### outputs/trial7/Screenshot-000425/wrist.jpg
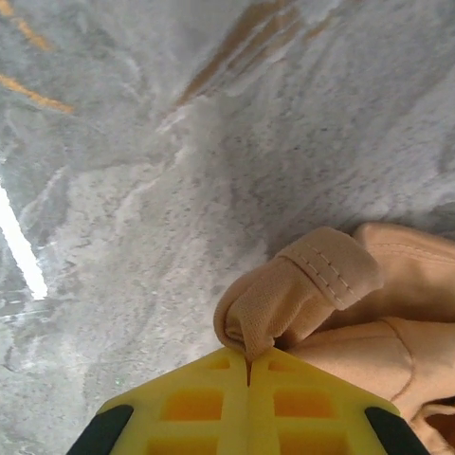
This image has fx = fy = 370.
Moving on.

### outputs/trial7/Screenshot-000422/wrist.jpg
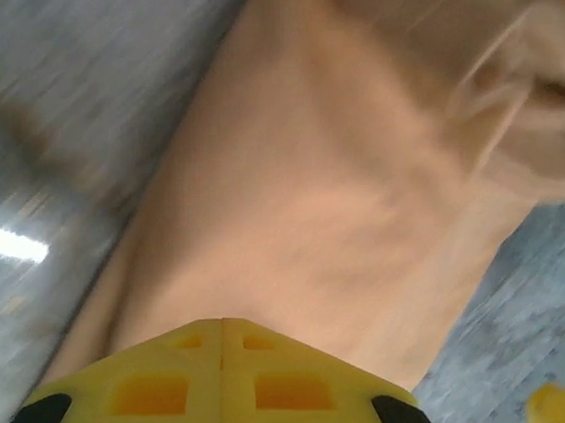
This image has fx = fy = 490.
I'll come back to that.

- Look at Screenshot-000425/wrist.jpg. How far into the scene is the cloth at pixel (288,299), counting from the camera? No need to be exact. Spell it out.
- Ninety-one millimetres
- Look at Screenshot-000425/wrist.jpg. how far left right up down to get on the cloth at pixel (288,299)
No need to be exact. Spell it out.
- Right ten millimetres, then up seventeen millimetres
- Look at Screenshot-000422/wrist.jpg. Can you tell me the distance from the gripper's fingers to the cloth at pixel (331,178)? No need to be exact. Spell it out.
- Fifty-two millimetres
